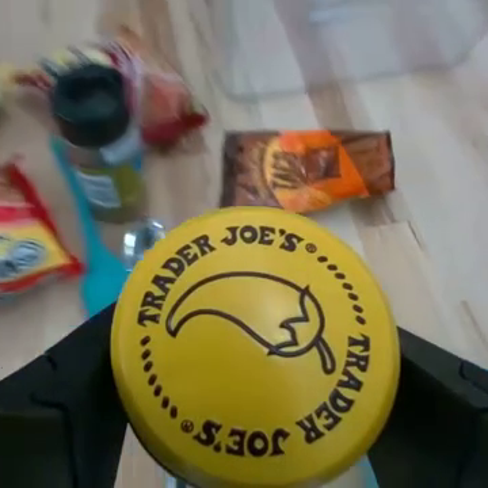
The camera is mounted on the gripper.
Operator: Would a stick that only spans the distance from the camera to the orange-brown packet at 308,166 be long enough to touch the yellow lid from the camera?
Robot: yes
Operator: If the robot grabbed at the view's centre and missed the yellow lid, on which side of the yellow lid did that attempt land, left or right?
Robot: right
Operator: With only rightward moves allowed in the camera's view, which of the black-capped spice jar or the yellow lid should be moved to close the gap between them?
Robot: the black-capped spice jar
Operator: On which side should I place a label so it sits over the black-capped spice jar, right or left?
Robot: left
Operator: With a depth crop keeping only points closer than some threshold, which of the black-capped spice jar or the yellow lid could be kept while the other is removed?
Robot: the yellow lid
